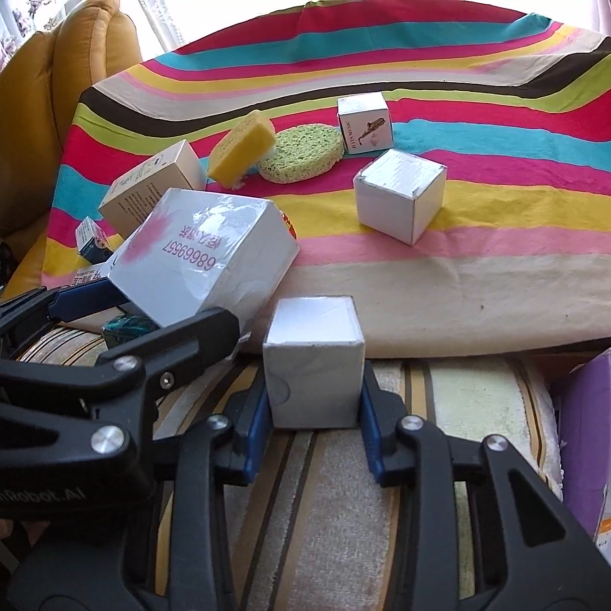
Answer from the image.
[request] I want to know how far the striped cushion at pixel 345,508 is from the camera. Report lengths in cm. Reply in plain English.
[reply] The striped cushion at pixel 345,508 appears at a camera distance of 7.4 cm.
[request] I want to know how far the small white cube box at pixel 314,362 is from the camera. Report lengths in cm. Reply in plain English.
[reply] The small white cube box at pixel 314,362 appears at a camera distance of 9.1 cm.
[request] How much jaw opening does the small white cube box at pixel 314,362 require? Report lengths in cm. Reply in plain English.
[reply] The small white cube box at pixel 314,362 has a width of 3.3 cm.
